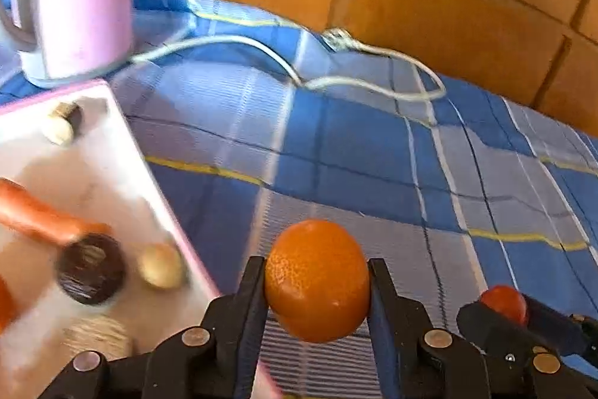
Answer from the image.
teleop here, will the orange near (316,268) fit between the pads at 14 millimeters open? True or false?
false
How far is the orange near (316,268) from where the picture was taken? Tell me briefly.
Approximately 101 millimeters.
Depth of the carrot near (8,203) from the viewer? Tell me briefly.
170 millimeters, roughly.
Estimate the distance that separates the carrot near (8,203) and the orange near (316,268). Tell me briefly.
They're about 205 millimeters apart.
